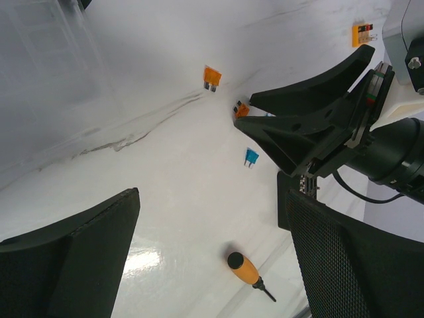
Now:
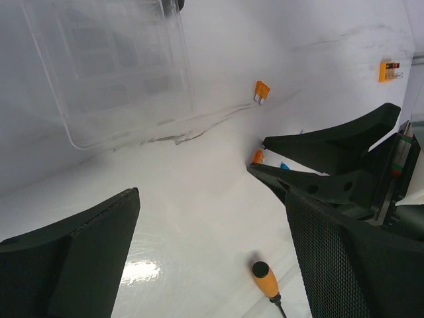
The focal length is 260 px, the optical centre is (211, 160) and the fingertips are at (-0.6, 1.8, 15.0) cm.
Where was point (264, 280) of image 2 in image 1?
[240, 270]
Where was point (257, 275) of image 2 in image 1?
[232, 267]
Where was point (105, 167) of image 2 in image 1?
[36, 188]
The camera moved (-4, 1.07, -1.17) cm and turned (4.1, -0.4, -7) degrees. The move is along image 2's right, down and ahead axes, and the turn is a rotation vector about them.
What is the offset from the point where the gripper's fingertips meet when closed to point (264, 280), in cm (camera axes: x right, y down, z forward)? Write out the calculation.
In image 1: (240, 270)
Lens distortion: small
With the camera's turn undone = (240, 270) rotated by (-4.1, 0.4, 7) degrees = (228, 296)
Disparity in x = 228 − 264 = -36 px
Pixels from centre = 228 − 211 = 17 px
Depth = (focal length × move right − pixels from centre × move ahead) / disparity = (260 × (-4) − 17 × (-1.17)) / (-36) = (-1040 − (-19.89)) / (-36) = -1020.11 / (-36) = 28.3 cm
Right of the camera ≈ 5.7 cm
Down from the camera ≈ 13.2 cm
From the fingertips = (right, down, depth) − fingertips = (5.7, 13.2, 28.3) − (-0.6, 1.8, 15.0) = (6.3, 11.4, 13.3) cm
Between the fingers? no
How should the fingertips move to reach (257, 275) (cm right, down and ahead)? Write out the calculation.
In image 1: (232, 267)
Lens distortion: small
With the camera's turn undone = (232, 267) rotated by (-4.1, 0.4, 7) degrees = (220, 291)
Disparity in x = 220 − 257 = -37 px
Pixels from centre = 220 − 211 = 9 px
Depth = (focal length × move right − pixels from centre × move ahead) / disparity = (260 × (-4) − 9 × (-1.17)) / (-37) = (-1040 − (-10.53)) / (-37) = -1029.47 / (-37) = 27.8 cm
Right of the camera ≈ 4.9 cm
Down from the camera ≈ 12.5 cm
From the fingertips = (right, down, depth) − fingertips = (4.9, 12.5, 27.8) − (-0.6, 1.8, 15.0) = (5.5, 10.7, 12.8) cm
Between the fingers? no
